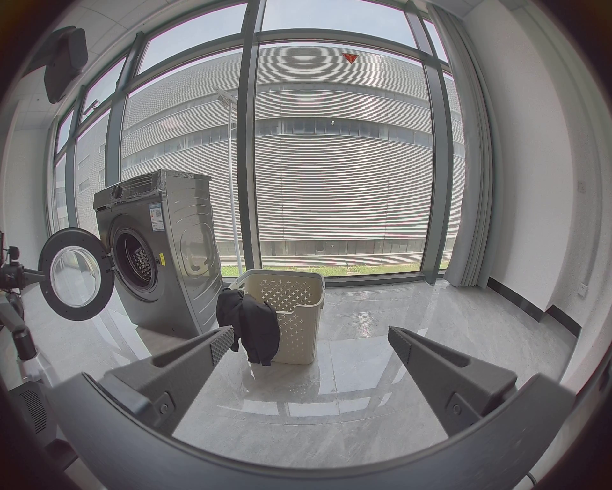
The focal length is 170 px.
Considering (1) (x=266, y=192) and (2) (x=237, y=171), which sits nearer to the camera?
(2) (x=237, y=171)

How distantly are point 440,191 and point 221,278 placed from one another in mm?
1724

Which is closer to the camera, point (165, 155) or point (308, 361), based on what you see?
point (308, 361)

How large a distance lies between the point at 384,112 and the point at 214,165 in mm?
1315

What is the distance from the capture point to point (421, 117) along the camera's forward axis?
37.94 inches

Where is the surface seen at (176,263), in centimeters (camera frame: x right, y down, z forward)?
(-54.0, 8.0, 58.2)

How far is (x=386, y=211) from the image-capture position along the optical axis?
118.7 cm

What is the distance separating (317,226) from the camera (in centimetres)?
120.6

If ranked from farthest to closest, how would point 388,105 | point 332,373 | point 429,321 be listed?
point 388,105 > point 429,321 > point 332,373

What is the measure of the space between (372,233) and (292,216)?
24.82 inches

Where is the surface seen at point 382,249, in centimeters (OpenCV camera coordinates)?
(62.7, 3.7, 128.9)

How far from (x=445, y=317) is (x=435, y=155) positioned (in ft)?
3.996

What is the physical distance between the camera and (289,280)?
776 mm

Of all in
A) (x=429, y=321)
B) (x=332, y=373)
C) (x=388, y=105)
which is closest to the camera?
(x=332, y=373)

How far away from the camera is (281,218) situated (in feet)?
3.871

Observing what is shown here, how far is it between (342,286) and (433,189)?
1110 millimetres

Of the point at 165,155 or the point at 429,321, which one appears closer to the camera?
the point at 429,321

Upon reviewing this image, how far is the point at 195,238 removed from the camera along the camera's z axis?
0.719 m

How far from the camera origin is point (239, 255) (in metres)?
1.235

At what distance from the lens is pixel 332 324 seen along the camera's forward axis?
885 millimetres

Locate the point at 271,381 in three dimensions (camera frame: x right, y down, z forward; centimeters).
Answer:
(-14.2, 55.6, 54.9)

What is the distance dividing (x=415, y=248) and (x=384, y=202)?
0.531 meters

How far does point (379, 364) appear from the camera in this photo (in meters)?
0.605
